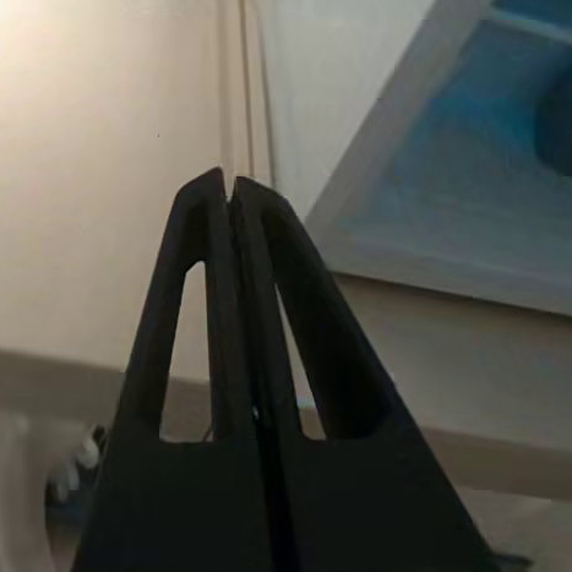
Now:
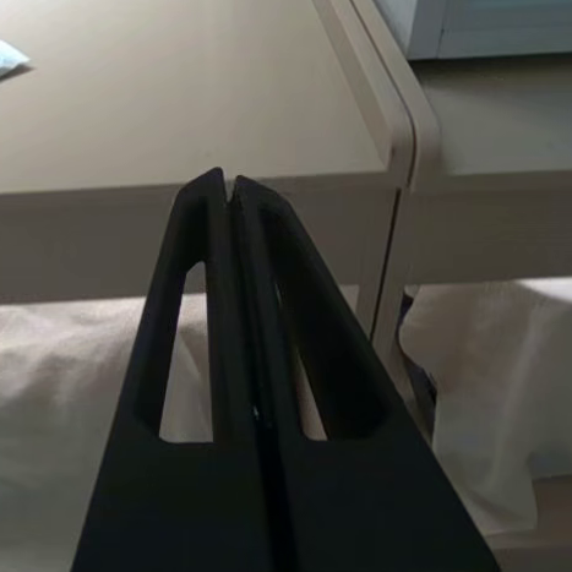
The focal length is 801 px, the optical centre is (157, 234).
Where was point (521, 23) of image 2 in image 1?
[385, 258]
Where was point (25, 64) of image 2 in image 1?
out of view
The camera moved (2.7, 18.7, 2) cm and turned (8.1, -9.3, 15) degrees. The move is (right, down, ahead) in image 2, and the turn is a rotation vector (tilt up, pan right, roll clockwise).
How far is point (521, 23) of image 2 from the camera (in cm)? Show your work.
In image 1: (385, 258)
Lens distortion: small
Without the rotation = (385, 258) rotated by (-8.1, 9.3, -15) degrees = (549, 294)
Disparity in y = 294 - 23 = 271 px
Pixels from centre = 294 - 234 = 60 px
Depth = (focal length · move down - pixels from centre · move ahead) / disparity = (801 · 18.7 - 60 · 2) / 271 = (14978.7 - 120) / 271 = 14858.7 / 271 = 54.8 cm
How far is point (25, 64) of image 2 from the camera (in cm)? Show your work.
In image 1: out of view, so can't triangulate
Depth ≈ 60.8 cm
